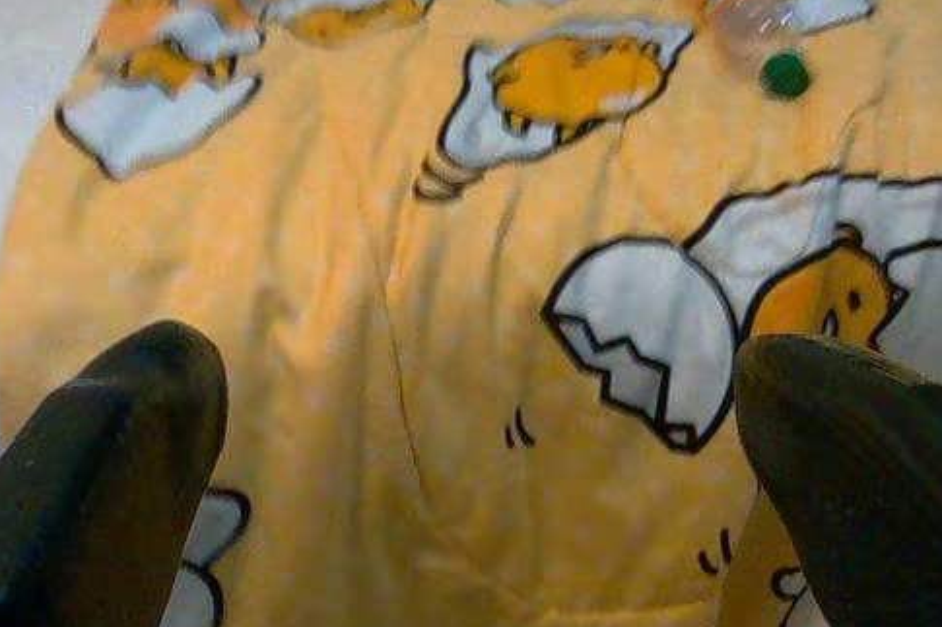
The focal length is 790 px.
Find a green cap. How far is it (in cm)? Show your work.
Pixel: (783, 76)
Edges: (768, 59), (801, 92)
Size in the image = √((801 − 768)² + (92 − 59)²) = 47 px
True size ≈ 3.2 cm
Distance = focal length × true size ÷ size in the image = 790 × 3.2 ÷ 47 = 53.8 cm
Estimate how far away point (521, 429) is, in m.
0.405
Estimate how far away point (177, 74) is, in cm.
53.7
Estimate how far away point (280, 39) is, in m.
0.592
